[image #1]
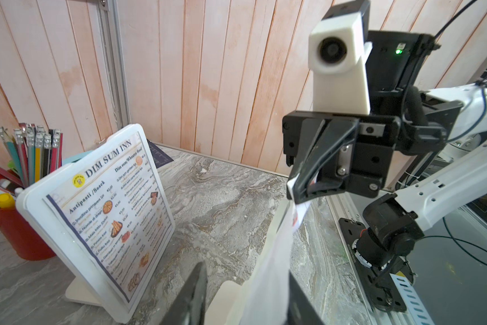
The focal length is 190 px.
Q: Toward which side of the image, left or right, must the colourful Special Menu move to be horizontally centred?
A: right
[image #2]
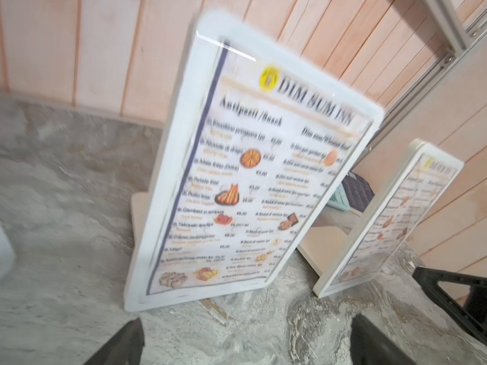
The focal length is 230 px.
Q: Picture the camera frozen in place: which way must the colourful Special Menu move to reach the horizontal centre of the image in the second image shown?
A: left
